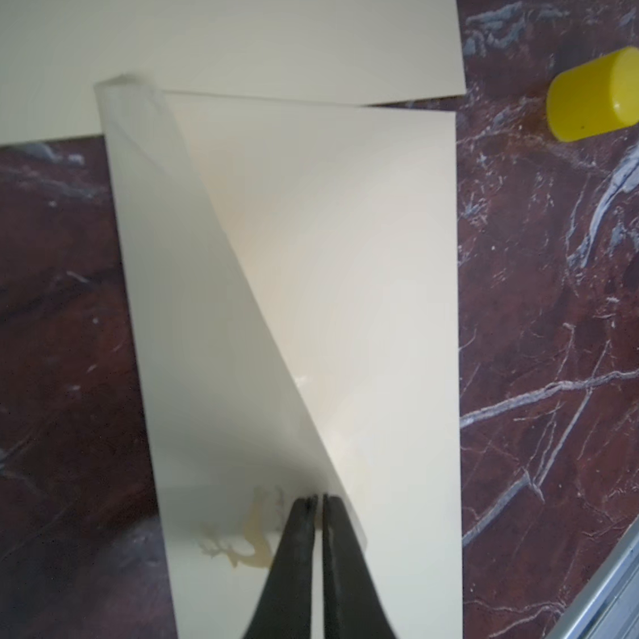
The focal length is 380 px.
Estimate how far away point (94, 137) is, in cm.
9.3
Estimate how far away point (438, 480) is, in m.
0.152
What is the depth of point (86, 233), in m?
0.094
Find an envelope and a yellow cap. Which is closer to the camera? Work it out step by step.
Envelope: pixel (289, 218), depth ≈ 11.4 cm
Yellow cap: pixel (599, 95), depth ≈ 13.8 cm
Comparison: 11.4 < 13.8
Closer: envelope
